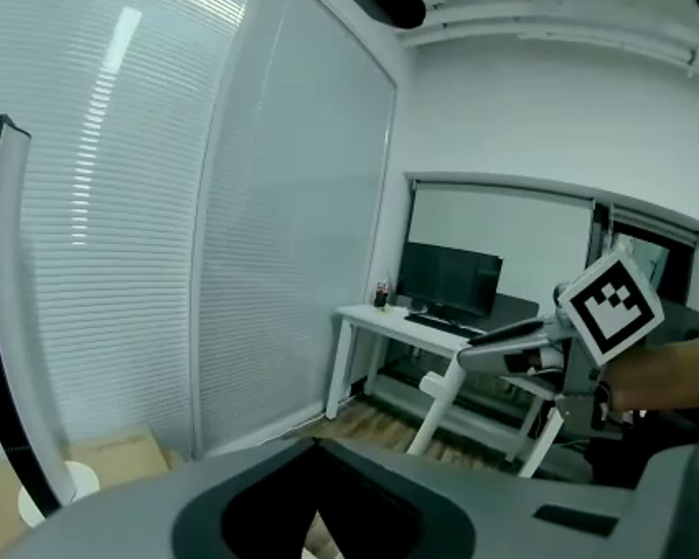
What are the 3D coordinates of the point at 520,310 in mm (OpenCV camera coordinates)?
(1028, 161, 1358)

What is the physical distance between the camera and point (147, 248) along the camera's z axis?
0.623 meters

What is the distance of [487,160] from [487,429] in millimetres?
1913

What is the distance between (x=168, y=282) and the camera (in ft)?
2.275

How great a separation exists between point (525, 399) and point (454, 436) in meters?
0.942

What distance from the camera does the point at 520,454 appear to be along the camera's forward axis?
1.283 metres

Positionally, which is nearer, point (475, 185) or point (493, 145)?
point (493, 145)

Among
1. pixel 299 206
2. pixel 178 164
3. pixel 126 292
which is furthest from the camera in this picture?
pixel 299 206

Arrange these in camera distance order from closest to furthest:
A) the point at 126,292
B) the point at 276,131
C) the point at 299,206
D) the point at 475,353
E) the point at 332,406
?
the point at 475,353, the point at 126,292, the point at 276,131, the point at 299,206, the point at 332,406

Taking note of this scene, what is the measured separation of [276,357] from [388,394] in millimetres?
1169

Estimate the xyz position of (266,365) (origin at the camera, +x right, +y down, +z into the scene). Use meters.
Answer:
(-0.400, 0.411, 1.105)

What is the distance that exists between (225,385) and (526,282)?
1.904m

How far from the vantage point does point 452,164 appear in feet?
5.560

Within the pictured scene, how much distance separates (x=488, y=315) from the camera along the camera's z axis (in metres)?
1.378

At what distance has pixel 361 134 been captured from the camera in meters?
1.400

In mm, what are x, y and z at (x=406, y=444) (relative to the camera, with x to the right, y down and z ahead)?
(382, 1021, 1349)

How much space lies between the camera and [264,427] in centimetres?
115.3

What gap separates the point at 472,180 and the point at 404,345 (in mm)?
1672

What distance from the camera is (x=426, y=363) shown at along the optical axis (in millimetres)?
2525

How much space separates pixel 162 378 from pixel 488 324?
1.720 meters

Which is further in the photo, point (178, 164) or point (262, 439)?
point (262, 439)

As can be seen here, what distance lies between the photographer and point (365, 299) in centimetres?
174.7

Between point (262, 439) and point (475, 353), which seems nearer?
point (475, 353)
